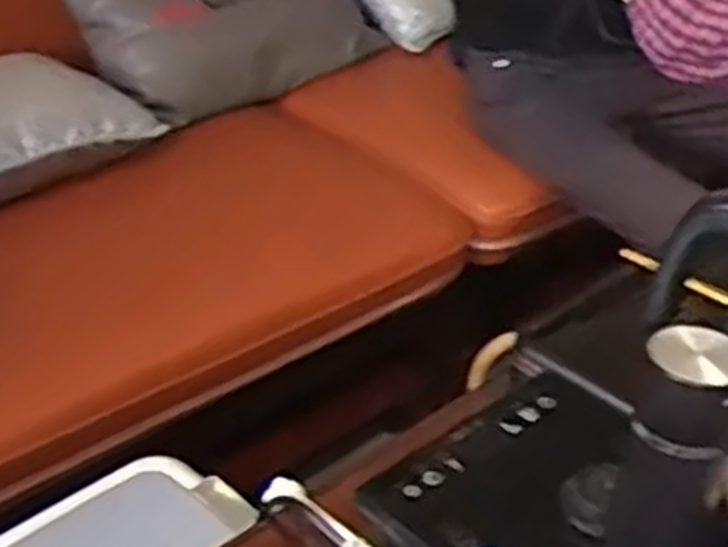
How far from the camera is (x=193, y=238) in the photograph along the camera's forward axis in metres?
1.261

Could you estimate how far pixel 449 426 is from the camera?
0.807 metres

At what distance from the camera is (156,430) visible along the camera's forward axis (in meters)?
1.115

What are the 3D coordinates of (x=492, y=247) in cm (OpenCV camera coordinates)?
(16.7, -3.5, 142.2)

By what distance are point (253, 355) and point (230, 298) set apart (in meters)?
0.075

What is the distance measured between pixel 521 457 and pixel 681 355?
0.274 meters

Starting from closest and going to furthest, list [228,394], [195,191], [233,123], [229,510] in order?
1. [229,510]
2. [228,394]
3. [195,191]
4. [233,123]

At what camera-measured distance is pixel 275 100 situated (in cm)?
153.1

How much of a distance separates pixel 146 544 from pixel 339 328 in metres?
0.419

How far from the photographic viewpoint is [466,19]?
59.18 inches

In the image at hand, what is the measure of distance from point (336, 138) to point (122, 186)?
1.123ft

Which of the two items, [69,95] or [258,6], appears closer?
[69,95]

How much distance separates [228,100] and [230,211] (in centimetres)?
23.0

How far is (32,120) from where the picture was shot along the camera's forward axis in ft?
4.052

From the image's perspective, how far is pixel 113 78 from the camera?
1.344 meters

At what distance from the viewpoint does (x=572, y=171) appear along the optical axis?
143.3cm

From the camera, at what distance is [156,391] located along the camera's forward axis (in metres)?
1.092

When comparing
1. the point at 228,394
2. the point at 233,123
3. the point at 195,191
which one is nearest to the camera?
the point at 228,394

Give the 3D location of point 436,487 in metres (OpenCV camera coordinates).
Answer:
(0.050, 0.148, 0.746)

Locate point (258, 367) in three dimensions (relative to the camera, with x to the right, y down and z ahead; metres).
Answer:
(-0.117, 0.104, 1.185)

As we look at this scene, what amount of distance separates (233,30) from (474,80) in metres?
0.344

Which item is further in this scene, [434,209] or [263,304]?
[434,209]

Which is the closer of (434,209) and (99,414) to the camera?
(99,414)
